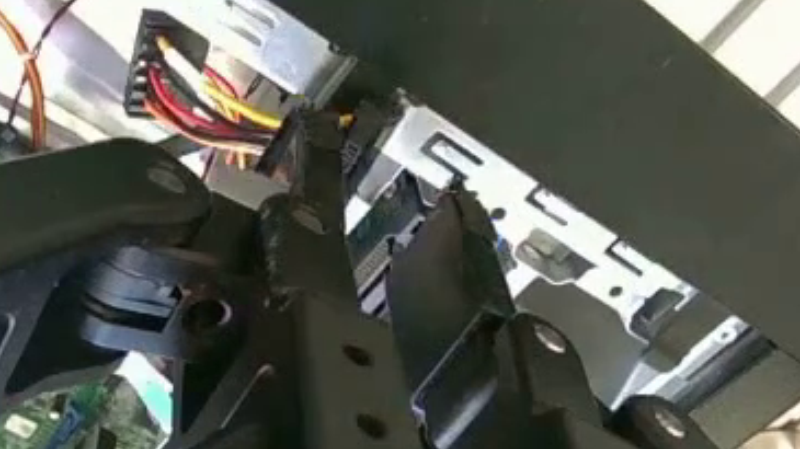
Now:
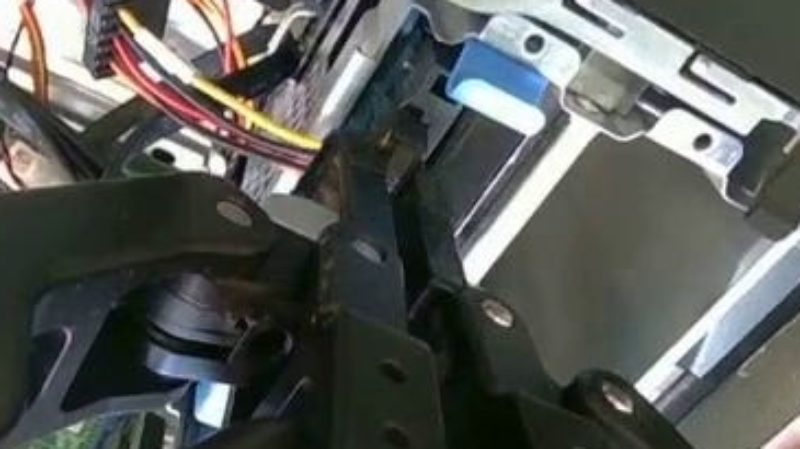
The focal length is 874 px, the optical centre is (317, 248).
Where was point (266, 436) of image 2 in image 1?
on the gripper
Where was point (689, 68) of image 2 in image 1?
[612, 250]
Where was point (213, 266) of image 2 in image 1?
moved
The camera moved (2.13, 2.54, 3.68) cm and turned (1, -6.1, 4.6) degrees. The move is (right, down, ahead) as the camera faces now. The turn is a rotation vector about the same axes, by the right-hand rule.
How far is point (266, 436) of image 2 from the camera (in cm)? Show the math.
In image 1: it moves with the camera, so can't triangulate
Estimated depth ~ 8.3 cm
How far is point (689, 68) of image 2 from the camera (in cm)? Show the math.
In image 1: (612, 250)
Lens distortion: small
With the camera's turn undone = (612, 250) rotated by (-1, 6.1, -4.6) degrees = (720, 237)
Parallax in y = 237 - 68 = 169 px
Pixels from centre = 237 - 248 = -11 px
Depth = (focal length * move down - pixels from centre * move ahead) / parallax = (874 * 2.54 - (-11) * 3.68) / 169 = (2219.96 - (-40.48)) / 169 = 2260.44 / 169 = 13.4 cm
